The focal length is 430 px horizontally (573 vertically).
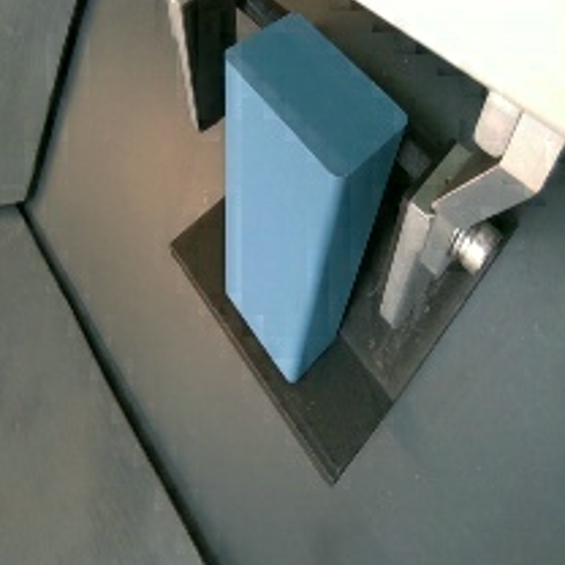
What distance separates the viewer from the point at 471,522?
0.187 m

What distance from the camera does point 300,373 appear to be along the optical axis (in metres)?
0.188

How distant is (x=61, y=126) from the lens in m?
0.326

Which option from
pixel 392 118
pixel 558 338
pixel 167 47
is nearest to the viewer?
pixel 392 118

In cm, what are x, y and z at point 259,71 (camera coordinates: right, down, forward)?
(-0.7, -4.7, 12.4)

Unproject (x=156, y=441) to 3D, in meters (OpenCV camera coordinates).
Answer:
(-0.088, 0.083, 0.296)

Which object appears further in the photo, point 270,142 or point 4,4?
point 4,4

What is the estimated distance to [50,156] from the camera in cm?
33.8

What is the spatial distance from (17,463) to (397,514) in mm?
250

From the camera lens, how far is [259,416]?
24.5cm

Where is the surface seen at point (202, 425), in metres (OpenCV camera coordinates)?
(-0.051, 0.068, 0.270)

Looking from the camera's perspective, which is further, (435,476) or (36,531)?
(36,531)

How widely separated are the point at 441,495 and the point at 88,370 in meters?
0.246

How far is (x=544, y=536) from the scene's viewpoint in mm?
173

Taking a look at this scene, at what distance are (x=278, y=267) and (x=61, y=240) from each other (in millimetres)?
258

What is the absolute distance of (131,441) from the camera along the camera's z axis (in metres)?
0.291

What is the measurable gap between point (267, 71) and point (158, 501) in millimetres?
231

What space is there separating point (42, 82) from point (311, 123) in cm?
28.3

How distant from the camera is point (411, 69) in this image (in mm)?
185

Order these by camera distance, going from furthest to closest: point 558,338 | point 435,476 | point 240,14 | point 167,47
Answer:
point 167,47 → point 240,14 → point 435,476 → point 558,338

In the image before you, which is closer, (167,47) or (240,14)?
(240,14)

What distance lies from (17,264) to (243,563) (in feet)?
0.826

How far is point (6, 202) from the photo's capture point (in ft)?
1.153
